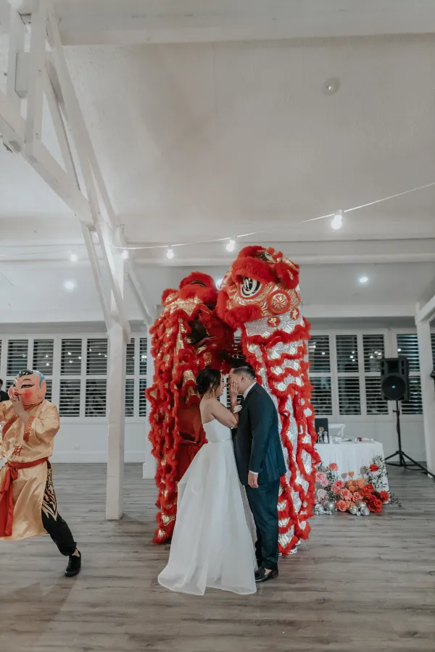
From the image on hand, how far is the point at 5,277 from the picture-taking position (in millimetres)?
6648

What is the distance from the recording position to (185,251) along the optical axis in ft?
16.9

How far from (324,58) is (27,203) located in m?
3.13

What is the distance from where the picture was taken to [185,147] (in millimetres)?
4035

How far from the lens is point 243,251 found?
11.2 feet

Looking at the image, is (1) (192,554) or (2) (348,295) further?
(2) (348,295)

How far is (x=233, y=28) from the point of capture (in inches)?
104

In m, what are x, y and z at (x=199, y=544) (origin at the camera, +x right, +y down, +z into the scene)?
(-0.11, 1.30, 2.61)

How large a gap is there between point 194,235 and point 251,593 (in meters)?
3.44

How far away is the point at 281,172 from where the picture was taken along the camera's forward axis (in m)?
4.32

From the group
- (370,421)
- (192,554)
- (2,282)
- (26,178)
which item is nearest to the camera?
(192,554)

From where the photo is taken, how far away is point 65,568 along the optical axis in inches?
119

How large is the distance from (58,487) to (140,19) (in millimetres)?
5378

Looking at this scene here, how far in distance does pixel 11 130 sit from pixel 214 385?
1.87 m

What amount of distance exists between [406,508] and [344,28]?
4.32m

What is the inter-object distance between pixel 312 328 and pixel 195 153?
482cm

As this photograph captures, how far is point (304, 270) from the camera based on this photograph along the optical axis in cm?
636

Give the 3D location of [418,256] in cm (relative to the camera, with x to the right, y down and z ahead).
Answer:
(236, -81, 517)

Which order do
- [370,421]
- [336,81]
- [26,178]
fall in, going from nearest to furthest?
[336,81] < [26,178] < [370,421]

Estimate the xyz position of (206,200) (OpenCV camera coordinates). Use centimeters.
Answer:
(-11, -133, 465)

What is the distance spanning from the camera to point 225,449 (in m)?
2.83

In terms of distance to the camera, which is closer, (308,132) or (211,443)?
(211,443)

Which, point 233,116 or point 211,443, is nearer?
point 211,443
